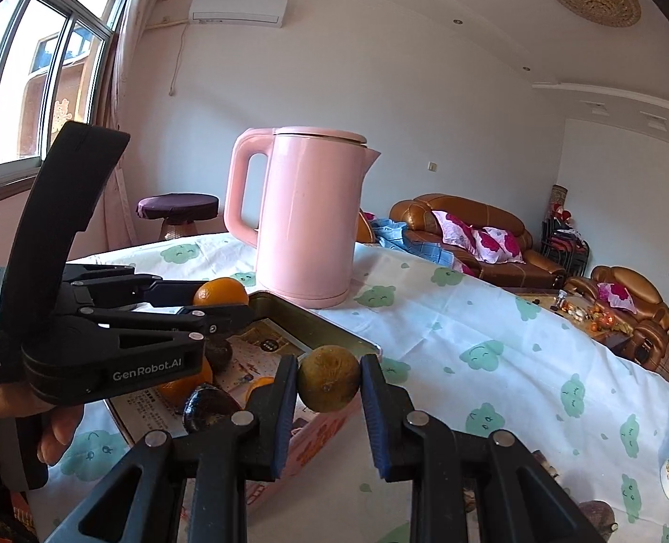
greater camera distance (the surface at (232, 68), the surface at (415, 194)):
the surface at (415, 194)
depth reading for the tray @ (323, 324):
27 cm
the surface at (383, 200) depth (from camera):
270 cm
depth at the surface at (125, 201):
175 cm
